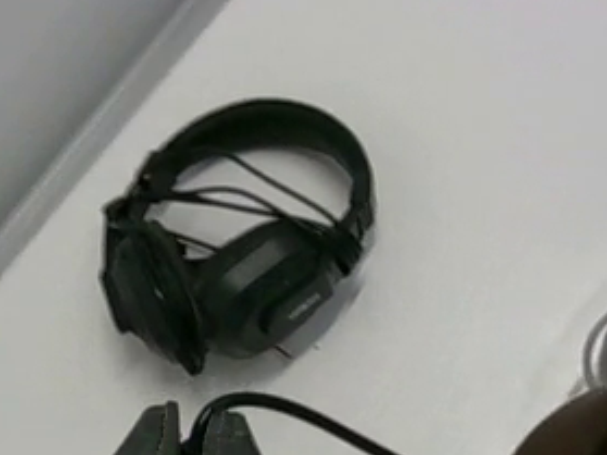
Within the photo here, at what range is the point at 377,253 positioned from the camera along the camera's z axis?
547mm

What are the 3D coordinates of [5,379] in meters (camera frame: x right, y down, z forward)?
(-0.200, 0.102, 0.552)

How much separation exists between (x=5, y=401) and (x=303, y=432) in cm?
20.4

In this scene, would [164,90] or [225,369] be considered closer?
[225,369]

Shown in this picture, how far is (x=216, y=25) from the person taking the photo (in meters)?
0.682

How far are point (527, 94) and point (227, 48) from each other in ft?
0.739

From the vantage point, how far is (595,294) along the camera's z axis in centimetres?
50.4

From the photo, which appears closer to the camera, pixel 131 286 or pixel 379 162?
pixel 131 286

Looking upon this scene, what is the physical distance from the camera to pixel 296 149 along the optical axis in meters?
0.601

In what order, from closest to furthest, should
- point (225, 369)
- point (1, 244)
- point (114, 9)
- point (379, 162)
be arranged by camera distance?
point (225, 369), point (379, 162), point (1, 244), point (114, 9)

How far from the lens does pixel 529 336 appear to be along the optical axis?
49.8cm

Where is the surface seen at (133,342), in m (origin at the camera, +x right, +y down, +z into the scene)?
(-0.111, 0.075, 0.547)

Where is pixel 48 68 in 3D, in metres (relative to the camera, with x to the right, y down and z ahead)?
(-0.192, -0.119, 0.644)

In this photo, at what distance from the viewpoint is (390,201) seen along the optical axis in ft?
1.853

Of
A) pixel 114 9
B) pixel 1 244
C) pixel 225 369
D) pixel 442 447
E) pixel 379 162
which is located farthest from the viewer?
pixel 114 9

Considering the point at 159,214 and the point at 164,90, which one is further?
the point at 164,90

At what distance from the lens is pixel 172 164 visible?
0.586 meters

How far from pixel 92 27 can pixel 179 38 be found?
0.233 ft

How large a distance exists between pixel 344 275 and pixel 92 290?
0.592 feet

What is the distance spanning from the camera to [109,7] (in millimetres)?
674

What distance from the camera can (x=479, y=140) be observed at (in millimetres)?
576

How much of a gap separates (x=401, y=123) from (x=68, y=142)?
0.869 feet

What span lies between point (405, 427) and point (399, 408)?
0.013 m
